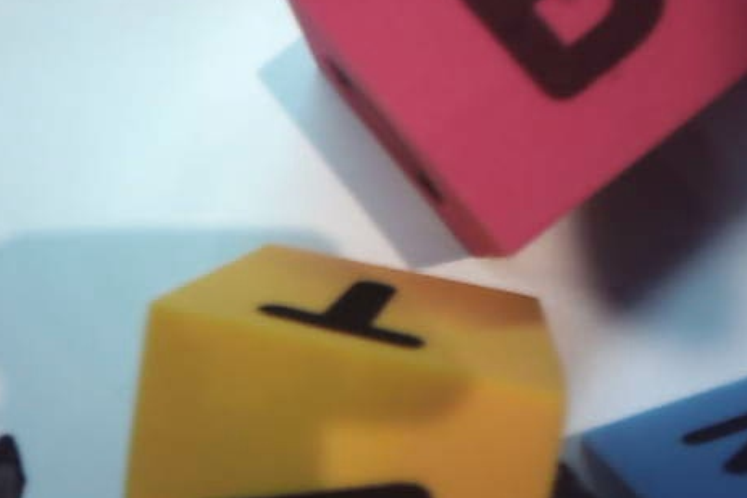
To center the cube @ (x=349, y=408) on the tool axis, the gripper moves 0.010 m to the right and 0.017 m up.
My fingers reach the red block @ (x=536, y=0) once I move 0.034 m to the right, 0.053 m up and 0.030 m forward.
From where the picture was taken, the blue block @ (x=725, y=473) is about 0.098 m away.
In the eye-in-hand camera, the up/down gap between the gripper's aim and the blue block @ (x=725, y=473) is 0.003 m down.
